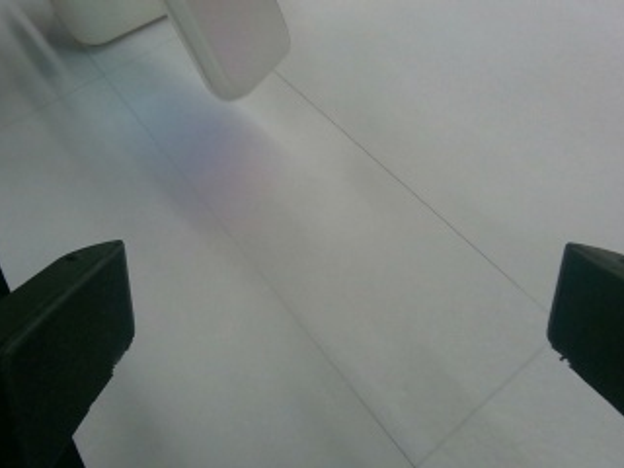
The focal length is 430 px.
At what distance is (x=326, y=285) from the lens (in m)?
0.209

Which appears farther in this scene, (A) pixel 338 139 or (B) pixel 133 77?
(B) pixel 133 77

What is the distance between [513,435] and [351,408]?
0.066 meters

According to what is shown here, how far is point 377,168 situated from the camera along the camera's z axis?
0.241 metres

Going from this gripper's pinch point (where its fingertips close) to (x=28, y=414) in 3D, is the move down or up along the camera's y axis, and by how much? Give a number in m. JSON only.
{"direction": "down", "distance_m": 0.018}

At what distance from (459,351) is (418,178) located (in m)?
0.096

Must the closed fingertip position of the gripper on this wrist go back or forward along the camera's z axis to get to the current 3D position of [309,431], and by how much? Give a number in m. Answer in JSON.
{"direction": "forward", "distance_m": 0.066}

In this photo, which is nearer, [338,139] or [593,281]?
[593,281]

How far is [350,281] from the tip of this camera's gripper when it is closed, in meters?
0.099

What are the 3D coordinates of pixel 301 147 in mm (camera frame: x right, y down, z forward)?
(-7, -52, 252)

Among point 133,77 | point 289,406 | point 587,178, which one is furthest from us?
point 133,77

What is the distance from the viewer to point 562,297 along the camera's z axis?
0.090 meters

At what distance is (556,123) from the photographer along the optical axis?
0.250 m

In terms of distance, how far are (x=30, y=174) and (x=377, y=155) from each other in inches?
8.28

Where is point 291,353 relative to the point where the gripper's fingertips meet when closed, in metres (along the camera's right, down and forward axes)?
(-0.015, 0.049, 0.082)

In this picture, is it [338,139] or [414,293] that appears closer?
[414,293]

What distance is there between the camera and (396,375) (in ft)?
0.616

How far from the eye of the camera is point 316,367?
19.1 cm

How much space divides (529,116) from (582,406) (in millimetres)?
162

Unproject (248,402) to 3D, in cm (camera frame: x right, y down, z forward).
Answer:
(-2.8, 7.4, 18.5)

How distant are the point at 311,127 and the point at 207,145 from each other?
64 millimetres

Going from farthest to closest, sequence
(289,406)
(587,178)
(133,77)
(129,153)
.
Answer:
(133,77), (129,153), (587,178), (289,406)

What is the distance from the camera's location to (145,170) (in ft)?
0.818

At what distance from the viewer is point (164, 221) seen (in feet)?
0.762

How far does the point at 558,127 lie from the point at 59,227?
0.292m

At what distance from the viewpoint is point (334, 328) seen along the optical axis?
0.199 metres

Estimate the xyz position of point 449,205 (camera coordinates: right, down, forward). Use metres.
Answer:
(0.073, -0.015, 0.227)
